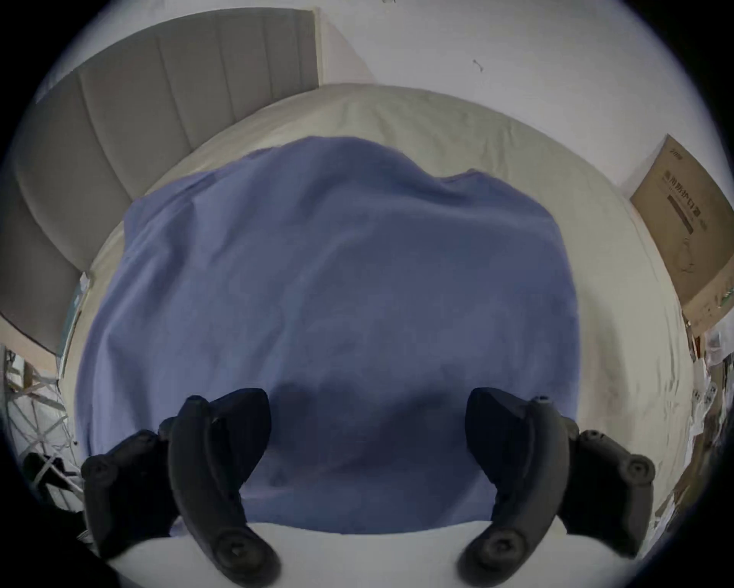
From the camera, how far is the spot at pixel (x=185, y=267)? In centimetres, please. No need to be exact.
14
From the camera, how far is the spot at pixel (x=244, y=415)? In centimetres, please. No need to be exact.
7
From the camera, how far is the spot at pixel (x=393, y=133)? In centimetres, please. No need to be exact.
26
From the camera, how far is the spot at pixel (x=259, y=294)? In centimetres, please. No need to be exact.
13
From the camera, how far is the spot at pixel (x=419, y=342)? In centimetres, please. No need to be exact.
12
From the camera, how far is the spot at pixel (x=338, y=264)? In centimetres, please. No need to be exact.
14
